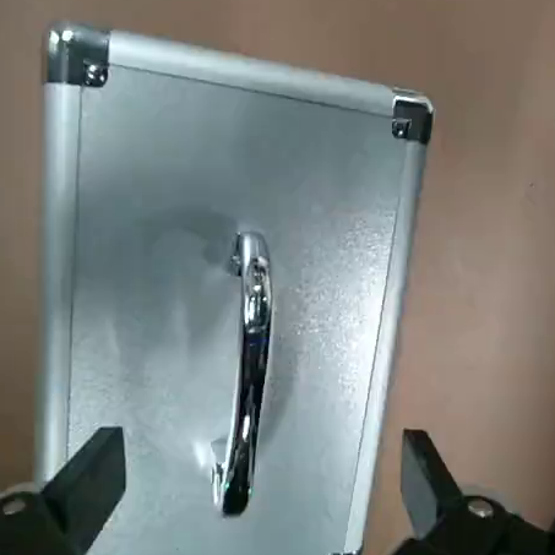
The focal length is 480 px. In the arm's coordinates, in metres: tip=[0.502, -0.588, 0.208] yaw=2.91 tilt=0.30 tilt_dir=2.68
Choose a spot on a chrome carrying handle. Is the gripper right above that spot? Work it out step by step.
Chrome carrying handle: pixel (233, 474)
Where the gripper would land: (264, 432)
Offset right in the picture ≈ -0.011 m
Offset up in the picture ≈ -0.015 m
Picture right, in the arm's axes = (cos(yaw), sin(yaw)) = (cos(2.91), sin(2.91)) = (-0.973, 0.230)
Picture up, in the arm's axes = (-sin(yaw), cos(yaw)) = (-0.230, -0.973)
Move = offset right × picture right + offset up × picture up = -0.011 × (-0.973, 0.230) + (-0.015) × (-0.230, -0.973) = (0.014, 0.012) m
New position = tip + move = (0.502, -0.588) + (0.014, 0.012) = (0.516, -0.576) m
Distance to move = √(0.014² + 0.012²) = 0.018 m
Lined up (within 0.02 m)? 0.018 < 0.02, so yes
